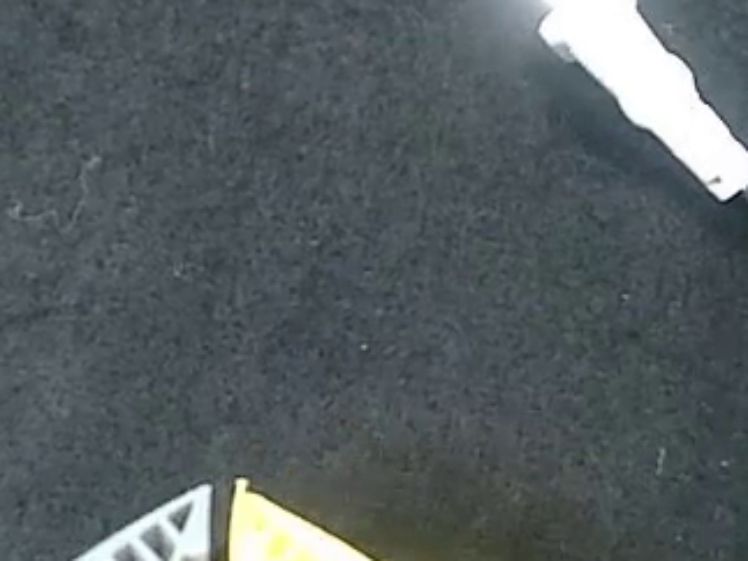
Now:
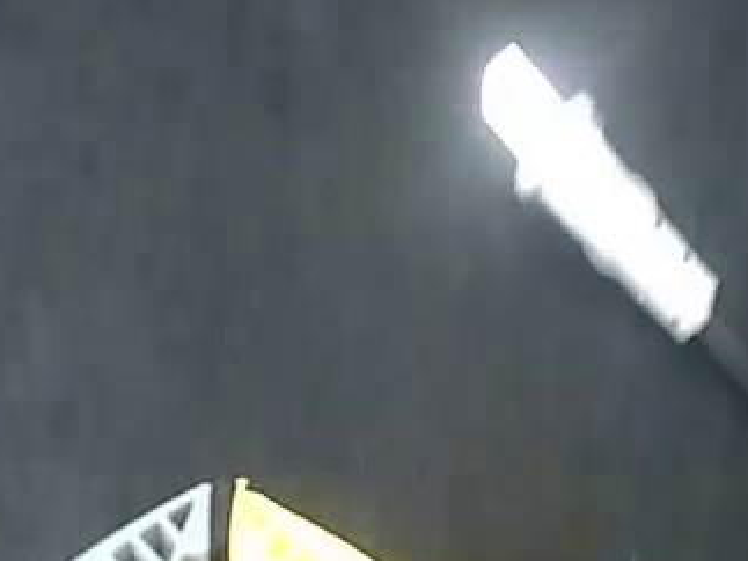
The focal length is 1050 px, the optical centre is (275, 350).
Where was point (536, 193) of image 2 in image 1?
[562, 48]
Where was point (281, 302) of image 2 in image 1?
[284, 182]
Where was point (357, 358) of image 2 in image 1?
[368, 240]
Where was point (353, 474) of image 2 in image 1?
[365, 365]
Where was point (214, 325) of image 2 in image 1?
[211, 208]
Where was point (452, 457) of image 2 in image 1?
[472, 345]
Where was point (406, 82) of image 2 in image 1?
out of view
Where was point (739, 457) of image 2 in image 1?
out of view
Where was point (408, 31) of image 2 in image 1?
out of view
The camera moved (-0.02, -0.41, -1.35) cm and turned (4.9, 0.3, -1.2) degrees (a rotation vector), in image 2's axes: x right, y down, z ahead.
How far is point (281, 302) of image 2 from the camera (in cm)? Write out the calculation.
In image 1: (284, 182)
Lens distortion: small
Without the rotation = (284, 182) rotated by (-4.9, -0.3, 1.2) degrees = (281, 273)
Disparity in y = 273 − 302 = -29 px
Pixels from centre = 273 − 350 = -77 px
Depth = (focal length × move down − pixels from centre × move ahead) ÷ disparity = (1050 × (-0.41) − (-77) × (-1.35)) ÷ (-29) = (-430.5 − 103.95) ÷ (-29) = -534.45 ÷ (-29) = 18.4 cm
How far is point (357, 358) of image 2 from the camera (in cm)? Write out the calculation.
In image 1: (368, 240)
Lens distortion: small
Without the rotation = (368, 240) rotated by (-4.9, -0.3, 1.2) degrees = (363, 332)
Disparity in y = 332 − 358 = -26 px
Pixels from centre = 332 − 350 = -18 px
Depth = (focal length × move down − pixels from centre × move ahead) ÷ disparity = (1050 × (-0.41) − (-18) × (-1.35)) ÷ (-26) = (-430.5 − 24.3) ÷ (-26) = -454.8 ÷ (-26) = 17.5 cm
